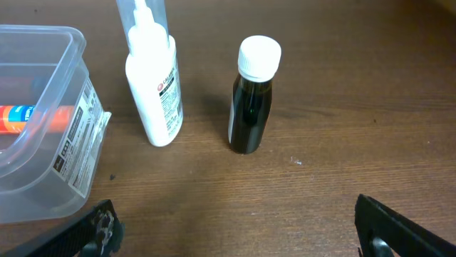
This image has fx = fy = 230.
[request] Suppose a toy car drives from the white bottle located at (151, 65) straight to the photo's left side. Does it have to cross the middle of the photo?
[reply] no
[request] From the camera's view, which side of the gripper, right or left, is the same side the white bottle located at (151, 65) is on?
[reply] left
